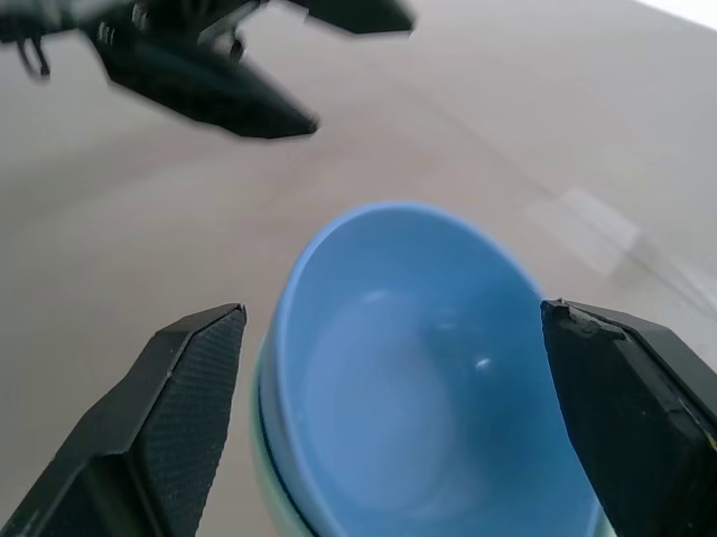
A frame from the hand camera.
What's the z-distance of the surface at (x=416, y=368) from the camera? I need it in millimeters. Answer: 166 mm
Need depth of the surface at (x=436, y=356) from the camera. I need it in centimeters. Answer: 16.7 cm
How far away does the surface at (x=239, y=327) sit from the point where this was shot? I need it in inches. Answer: 3.9 in
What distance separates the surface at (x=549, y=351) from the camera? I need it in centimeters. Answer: 9.9 cm
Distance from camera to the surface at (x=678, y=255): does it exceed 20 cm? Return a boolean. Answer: true
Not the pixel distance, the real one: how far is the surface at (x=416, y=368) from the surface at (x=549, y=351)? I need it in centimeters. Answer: 7.2 cm
